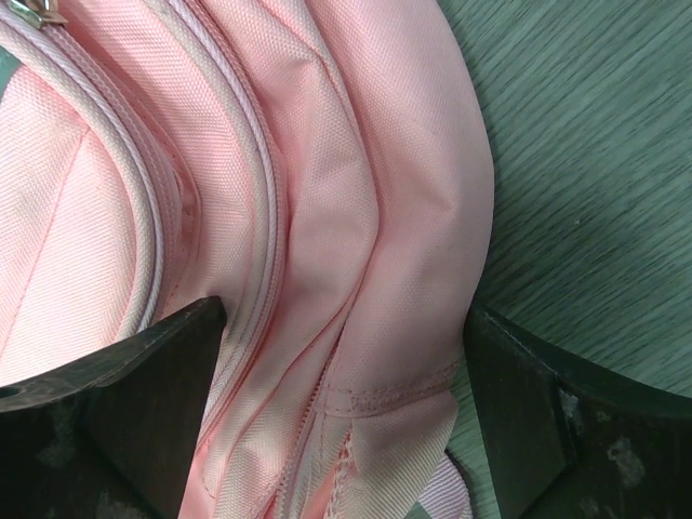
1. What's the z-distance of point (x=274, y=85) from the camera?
13.1 centimetres
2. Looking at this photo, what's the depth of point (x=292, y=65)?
12.7 centimetres
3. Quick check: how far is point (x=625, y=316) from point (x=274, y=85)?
12.2 centimetres
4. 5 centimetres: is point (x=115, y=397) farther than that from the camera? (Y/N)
Y
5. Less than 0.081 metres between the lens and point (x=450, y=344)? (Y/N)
N
